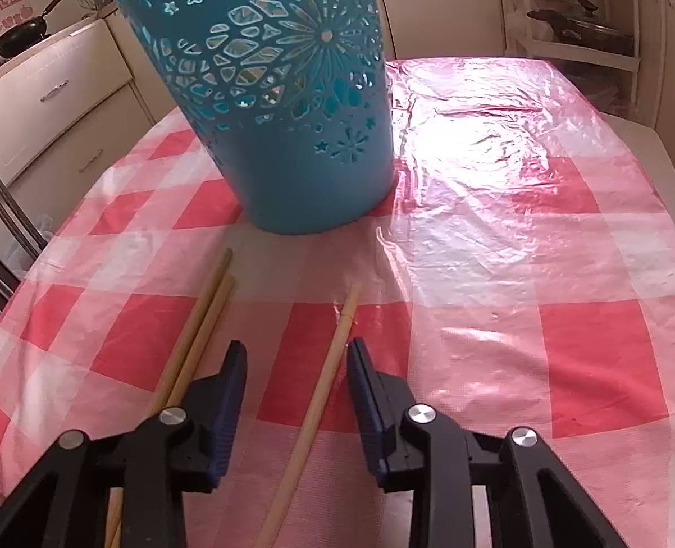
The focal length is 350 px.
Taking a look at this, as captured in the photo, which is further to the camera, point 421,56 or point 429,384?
point 421,56

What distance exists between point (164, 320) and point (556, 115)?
0.315 metres

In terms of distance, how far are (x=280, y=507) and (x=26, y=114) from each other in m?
1.320

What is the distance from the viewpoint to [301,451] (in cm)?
11.1

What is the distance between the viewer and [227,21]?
9.3cm

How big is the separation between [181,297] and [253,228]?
0.195 ft

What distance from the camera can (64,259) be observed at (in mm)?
234

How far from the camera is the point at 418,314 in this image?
0.139 meters

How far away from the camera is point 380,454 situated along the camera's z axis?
0.074m

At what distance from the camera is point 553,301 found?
12.7cm

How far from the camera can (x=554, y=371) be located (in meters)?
0.108

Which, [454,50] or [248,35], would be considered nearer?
[248,35]

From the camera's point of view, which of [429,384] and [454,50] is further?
[454,50]

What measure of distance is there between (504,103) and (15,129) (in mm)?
1298

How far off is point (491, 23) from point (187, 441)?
3.874 feet

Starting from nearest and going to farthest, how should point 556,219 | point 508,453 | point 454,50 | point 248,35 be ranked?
1. point 508,453
2. point 248,35
3. point 556,219
4. point 454,50

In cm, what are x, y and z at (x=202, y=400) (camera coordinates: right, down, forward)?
(-3.6, 3.5, 8.4)

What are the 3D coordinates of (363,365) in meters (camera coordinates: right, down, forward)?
(0.008, 0.028, 0.104)

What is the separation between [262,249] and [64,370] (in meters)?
0.145

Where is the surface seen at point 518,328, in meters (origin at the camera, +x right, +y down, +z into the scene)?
(0.073, 0.022, 0.124)

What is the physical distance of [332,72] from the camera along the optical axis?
12.2 cm

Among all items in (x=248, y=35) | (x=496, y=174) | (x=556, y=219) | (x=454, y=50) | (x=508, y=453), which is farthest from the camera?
(x=454, y=50)

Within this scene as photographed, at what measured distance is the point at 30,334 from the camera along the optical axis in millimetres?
179
